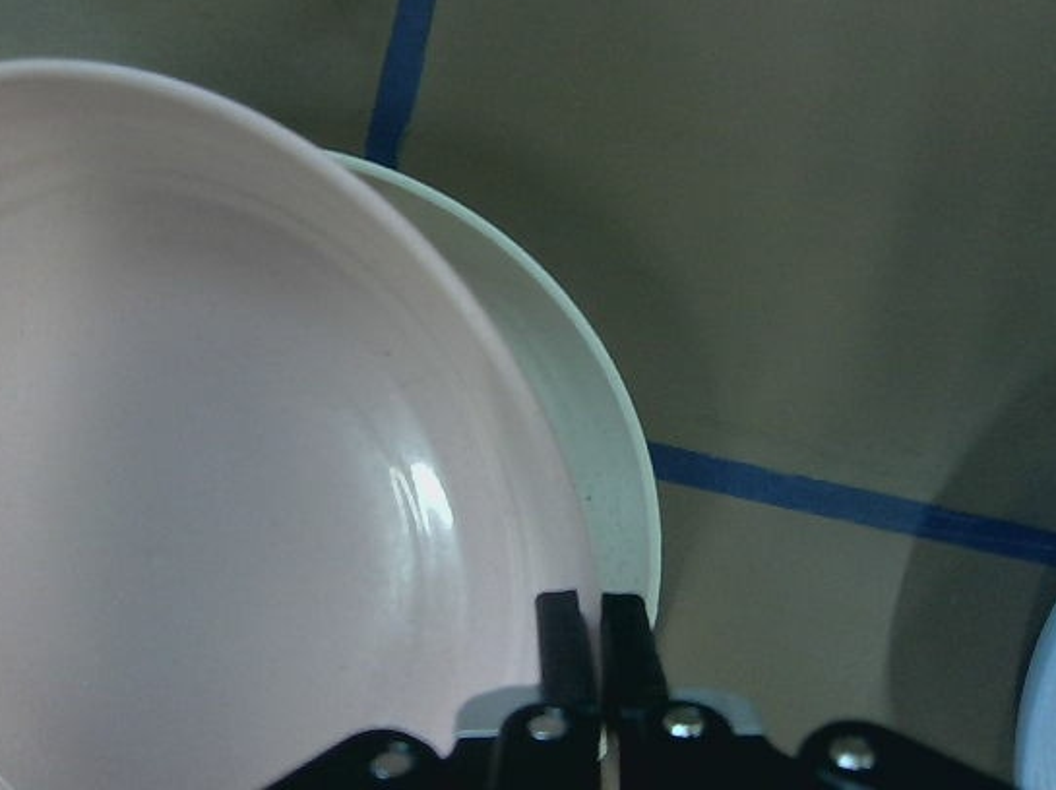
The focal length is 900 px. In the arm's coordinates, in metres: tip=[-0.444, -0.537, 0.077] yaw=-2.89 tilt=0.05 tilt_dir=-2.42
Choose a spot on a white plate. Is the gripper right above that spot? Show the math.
White plate: at (235, 504)
Where the gripper would land: (550, 515)
Gap right in the image ≈ -0.073 m
Gap up in the image ≈ 0.017 m
Image right, in the arm's axes = (cos(yaw), sin(yaw)) = (cos(-2.89), sin(-2.89)) = (-0.969, -0.249)
Image up, in the arm's axes = (-sin(yaw), cos(yaw)) = (0.249, -0.969)
Move = gap right × image right + gap up × image up = -0.073 × (-0.969, -0.249) + 0.017 × (0.249, -0.969) = (0.075, 0.002) m
New position = tip + move = (-0.444, -0.537) + (0.075, 0.002) = (-0.369, -0.535) m
Length of the move = √(0.075² + 0.002²) = 0.075 m
Lined up (within 0.02 m)? 0.075 ≥ 0.02, so no
